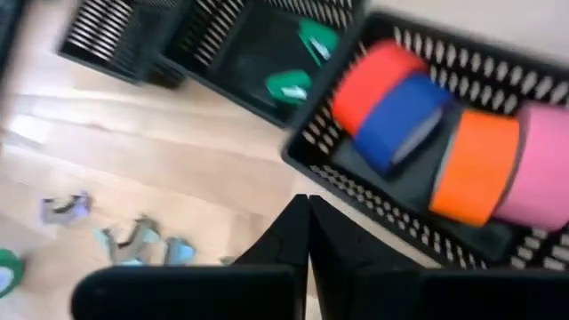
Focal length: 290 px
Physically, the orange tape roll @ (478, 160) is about 0.057 metres in length.
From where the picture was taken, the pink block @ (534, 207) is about 0.133 metres away.
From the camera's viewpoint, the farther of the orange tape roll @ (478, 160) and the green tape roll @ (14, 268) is the green tape roll.
